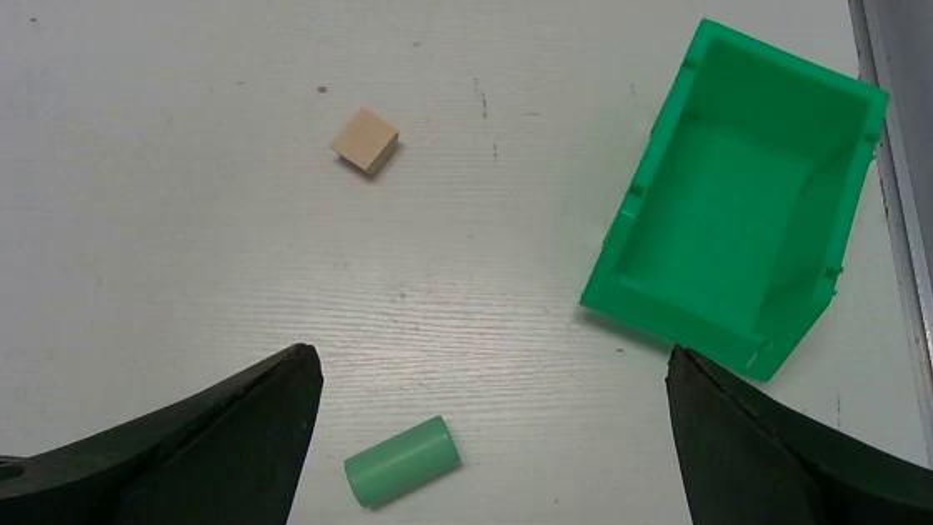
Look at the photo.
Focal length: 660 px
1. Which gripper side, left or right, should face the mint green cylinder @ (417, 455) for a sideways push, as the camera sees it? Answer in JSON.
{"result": "left"}
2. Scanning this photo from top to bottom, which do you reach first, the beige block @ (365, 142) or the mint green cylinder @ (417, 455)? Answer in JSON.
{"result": "the beige block"}
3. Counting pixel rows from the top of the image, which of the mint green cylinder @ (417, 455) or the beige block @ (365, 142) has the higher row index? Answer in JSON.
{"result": "the mint green cylinder"}
